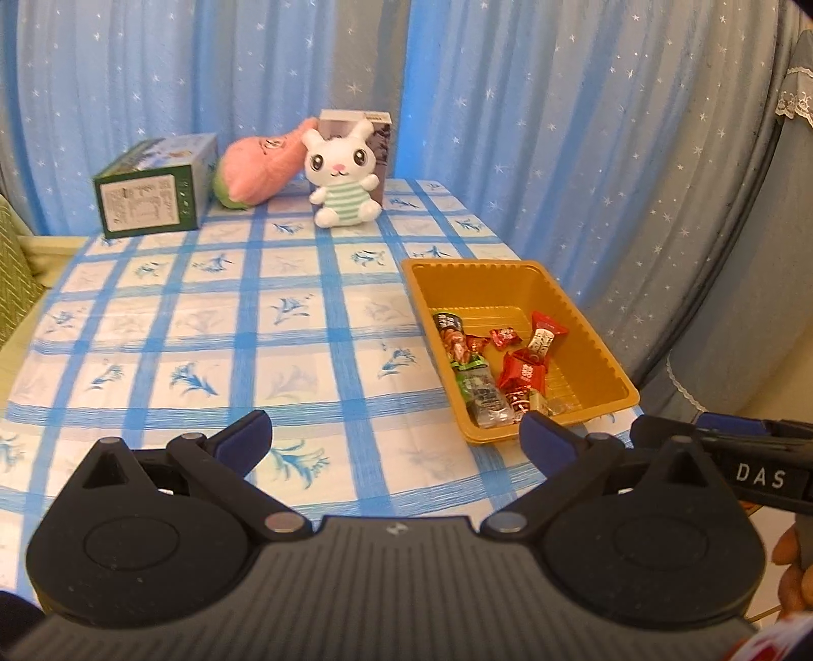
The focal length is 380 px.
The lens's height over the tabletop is 32.5 cm.
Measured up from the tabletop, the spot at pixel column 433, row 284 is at 3.6 cm.
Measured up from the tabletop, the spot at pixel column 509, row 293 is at 2.2 cm.
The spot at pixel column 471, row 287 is 3.1 cm above the tabletop.
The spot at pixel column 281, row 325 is 0.0 cm above the tabletop.
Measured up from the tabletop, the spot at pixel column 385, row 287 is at 0.0 cm.
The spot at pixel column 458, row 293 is 2.2 cm above the tabletop.
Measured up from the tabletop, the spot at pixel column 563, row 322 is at 4.7 cm.
